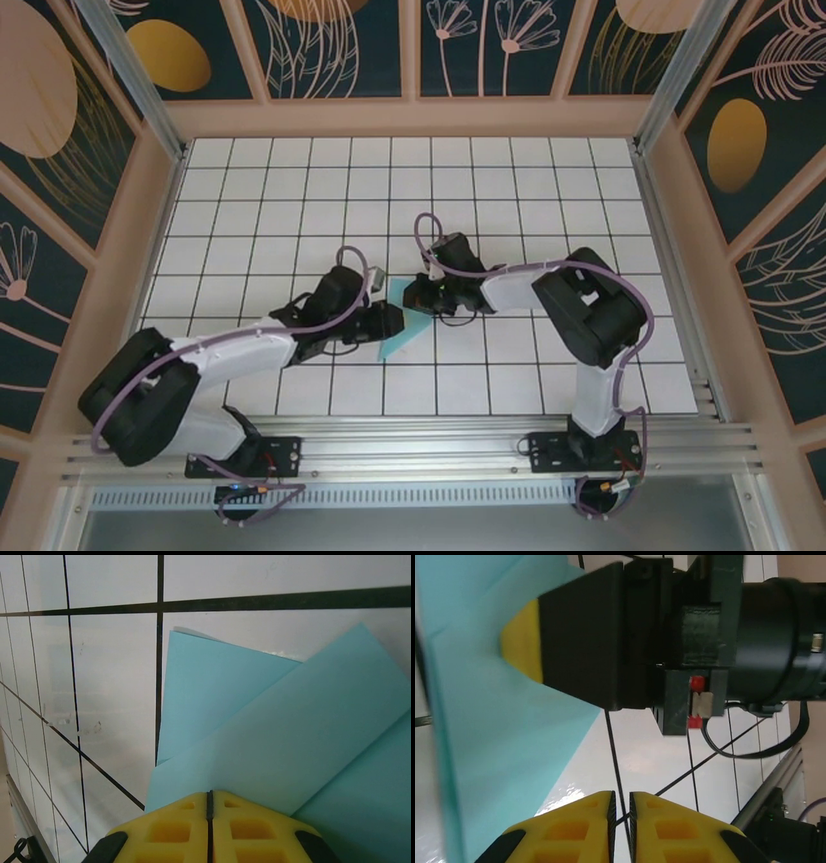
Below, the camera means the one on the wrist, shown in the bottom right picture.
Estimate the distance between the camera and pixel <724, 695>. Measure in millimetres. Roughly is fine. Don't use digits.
Eighty-nine millimetres.
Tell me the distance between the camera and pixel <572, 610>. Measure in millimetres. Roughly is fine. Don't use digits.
One hundred two millimetres.
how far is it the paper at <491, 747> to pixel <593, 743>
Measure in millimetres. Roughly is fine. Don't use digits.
Sixty-five millimetres.
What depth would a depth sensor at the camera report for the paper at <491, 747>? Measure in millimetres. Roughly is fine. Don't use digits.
One hundred twenty-nine millimetres.
